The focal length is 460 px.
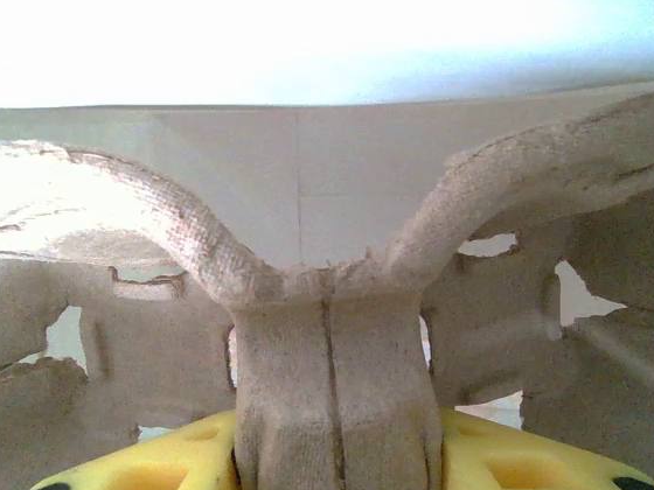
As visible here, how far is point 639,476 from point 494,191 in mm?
45

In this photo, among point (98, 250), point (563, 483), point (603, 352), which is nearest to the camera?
point (563, 483)

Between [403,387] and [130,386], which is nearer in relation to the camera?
[403,387]

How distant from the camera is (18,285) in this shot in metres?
0.105

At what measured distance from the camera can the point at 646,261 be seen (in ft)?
0.353

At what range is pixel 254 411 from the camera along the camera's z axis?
0.228 feet

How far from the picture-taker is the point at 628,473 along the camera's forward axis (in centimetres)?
6.2

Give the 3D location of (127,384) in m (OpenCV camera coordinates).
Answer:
(-0.052, 0.036, 0.118)

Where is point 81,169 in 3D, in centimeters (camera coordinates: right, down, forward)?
(-3.7, -1.1, 6.8)

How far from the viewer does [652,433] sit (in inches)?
4.17

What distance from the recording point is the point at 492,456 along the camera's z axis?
69 millimetres

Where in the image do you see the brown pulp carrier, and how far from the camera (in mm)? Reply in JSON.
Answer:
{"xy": [335, 408], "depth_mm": 68}

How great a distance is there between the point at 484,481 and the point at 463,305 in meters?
0.046

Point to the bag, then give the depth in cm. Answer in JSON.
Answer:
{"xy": [289, 379], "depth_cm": 7.1}

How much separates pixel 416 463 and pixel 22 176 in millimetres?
75

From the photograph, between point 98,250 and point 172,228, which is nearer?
point 172,228

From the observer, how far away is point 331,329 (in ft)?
0.239

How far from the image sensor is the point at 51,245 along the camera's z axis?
8.7cm

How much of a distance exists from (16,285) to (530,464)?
0.368ft
